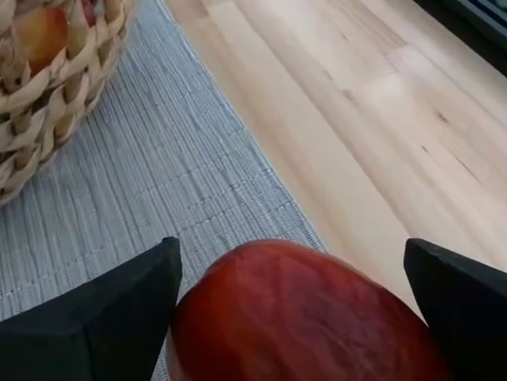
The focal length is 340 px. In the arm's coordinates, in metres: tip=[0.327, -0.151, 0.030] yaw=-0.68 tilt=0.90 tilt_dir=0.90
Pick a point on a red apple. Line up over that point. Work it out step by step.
Red apple: pixel (299, 316)
Spot straight below the gripper: (298, 250)
Error right in the image ≈ -0.003 m
Error up in the image ≈ -0.025 m
Image right, in the arm's axes = (cos(yaw), sin(yaw)) = (cos(-0.68), sin(-0.68)) = (0.778, -0.629)
Image up, in the arm's axes = (-sin(yaw), cos(yaw)) = (0.629, 0.778)
Move = error right × image right + error up × image up = -0.003 × (0.778, -0.629) + (-0.025) × (0.629, 0.778) = (-0.018, -0.018) m
Goal = tip + move = (0.327, -0.151) + (-0.018, -0.018) = (0.309, -0.169) m
Distance to move = √((-0.018)² + (-0.018)²) = 0.025 m
Already lined up (within 0.02 m)? 0.025 ≥ 0.02, so no
